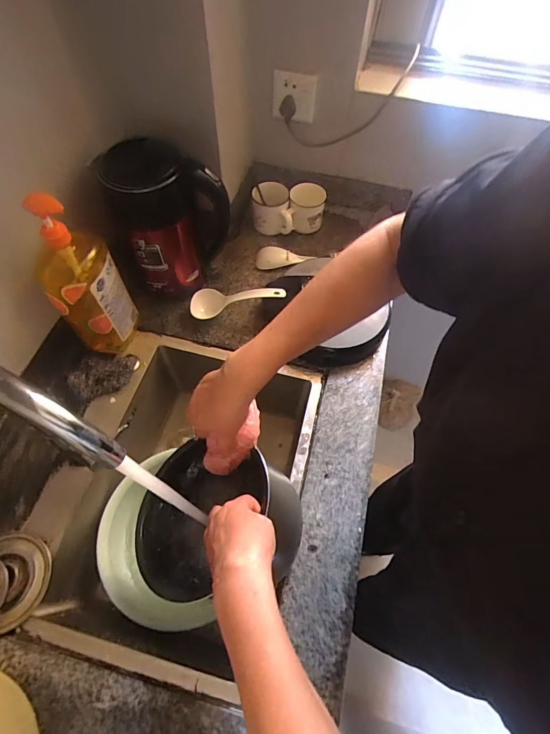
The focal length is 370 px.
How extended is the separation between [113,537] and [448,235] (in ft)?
2.211

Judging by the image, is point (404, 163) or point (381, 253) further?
point (404, 163)

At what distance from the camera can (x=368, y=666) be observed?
1.178 meters

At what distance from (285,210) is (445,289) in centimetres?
56.4

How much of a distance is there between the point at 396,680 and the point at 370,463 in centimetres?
96.6

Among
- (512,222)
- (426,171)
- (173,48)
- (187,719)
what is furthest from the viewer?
(426,171)

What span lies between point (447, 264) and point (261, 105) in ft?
2.547

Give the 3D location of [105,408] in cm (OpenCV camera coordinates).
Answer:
(-29.8, 7.2, 65.3)

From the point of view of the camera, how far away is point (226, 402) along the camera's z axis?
427 millimetres

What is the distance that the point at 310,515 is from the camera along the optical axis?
57.4 cm

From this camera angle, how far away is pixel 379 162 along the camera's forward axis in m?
0.841

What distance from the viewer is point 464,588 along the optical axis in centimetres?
39.3

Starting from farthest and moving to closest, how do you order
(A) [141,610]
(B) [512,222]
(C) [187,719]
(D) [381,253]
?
(A) [141,610], (C) [187,719], (D) [381,253], (B) [512,222]

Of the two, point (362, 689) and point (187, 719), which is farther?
point (362, 689)

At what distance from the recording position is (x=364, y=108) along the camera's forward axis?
736 millimetres

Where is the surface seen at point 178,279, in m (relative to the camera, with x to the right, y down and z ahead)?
(-0.187, -0.170, 0.716)

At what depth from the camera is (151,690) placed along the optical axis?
468 millimetres

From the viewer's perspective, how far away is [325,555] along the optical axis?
0.547 meters

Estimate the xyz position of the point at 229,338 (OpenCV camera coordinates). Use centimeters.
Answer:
(-8.9, -5.6, 72.6)

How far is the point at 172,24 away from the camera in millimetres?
705

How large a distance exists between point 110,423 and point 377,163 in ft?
2.594

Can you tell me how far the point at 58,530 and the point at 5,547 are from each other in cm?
6.8

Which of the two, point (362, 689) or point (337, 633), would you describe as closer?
point (337, 633)
